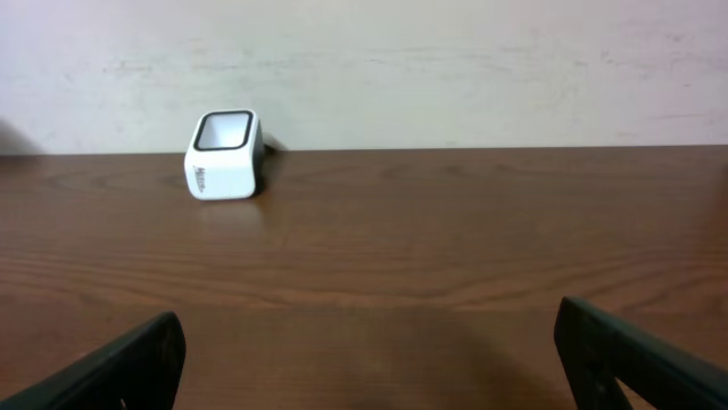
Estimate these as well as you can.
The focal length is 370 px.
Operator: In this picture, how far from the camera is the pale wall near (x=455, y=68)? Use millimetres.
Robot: 533 mm
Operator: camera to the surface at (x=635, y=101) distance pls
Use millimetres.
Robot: 539 mm
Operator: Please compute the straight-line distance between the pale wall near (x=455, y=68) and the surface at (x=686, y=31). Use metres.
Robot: 0.302 m
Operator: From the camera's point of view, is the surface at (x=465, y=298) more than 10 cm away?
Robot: yes
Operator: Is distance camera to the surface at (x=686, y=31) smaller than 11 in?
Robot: no
